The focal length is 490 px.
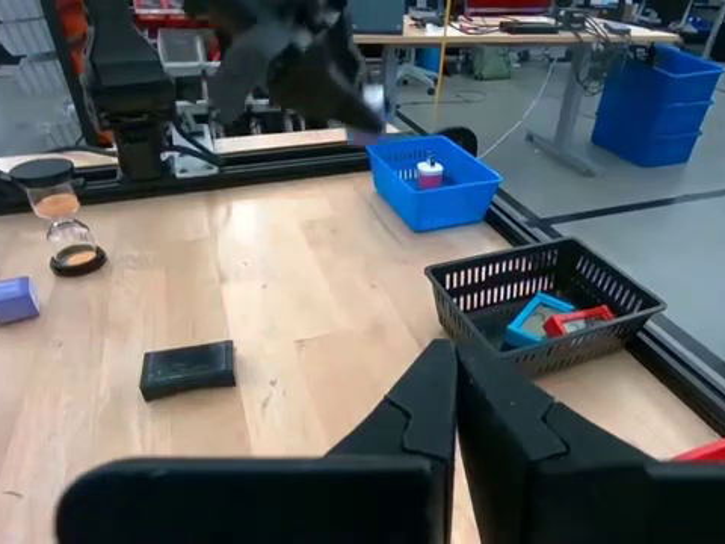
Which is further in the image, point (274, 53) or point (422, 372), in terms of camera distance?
point (274, 53)

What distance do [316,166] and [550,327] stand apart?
40.1 centimetres

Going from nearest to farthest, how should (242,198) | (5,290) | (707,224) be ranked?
(5,290) → (242,198) → (707,224)

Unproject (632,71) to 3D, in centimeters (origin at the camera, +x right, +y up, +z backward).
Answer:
(155.5, 115.4, -268.8)

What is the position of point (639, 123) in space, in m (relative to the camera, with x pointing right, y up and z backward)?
(1.630, 0.875, -2.740)

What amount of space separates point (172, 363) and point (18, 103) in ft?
13.178

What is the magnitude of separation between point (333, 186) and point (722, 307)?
1.762 meters

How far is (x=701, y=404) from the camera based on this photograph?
1.061ft

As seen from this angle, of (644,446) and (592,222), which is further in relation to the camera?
(592,222)

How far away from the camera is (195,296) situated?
449 mm

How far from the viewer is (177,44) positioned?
208.6cm

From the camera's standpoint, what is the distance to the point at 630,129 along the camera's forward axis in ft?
9.214

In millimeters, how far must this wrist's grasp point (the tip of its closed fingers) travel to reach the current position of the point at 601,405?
285

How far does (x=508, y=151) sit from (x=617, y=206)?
828 millimetres

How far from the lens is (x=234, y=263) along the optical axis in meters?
0.493

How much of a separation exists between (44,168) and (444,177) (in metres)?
0.419

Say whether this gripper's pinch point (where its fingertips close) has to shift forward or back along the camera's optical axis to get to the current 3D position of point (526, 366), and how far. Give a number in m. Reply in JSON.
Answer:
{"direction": "forward", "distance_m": 0.232}

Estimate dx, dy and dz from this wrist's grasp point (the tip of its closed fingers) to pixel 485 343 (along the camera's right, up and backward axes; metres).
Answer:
(0.064, -0.029, -0.217)

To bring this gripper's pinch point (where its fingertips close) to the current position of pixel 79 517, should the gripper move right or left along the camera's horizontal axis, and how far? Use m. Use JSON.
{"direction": "left", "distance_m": 0.041}

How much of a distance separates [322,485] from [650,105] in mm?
3221

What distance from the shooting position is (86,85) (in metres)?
0.532

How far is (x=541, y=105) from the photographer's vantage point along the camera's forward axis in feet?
12.531

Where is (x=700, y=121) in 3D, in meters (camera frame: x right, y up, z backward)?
(2.001, 0.892, -2.725)

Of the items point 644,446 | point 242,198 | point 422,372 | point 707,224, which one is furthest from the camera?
point 707,224

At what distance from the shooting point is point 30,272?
481mm

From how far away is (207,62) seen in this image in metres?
2.102

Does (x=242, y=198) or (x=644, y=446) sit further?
(x=242, y=198)
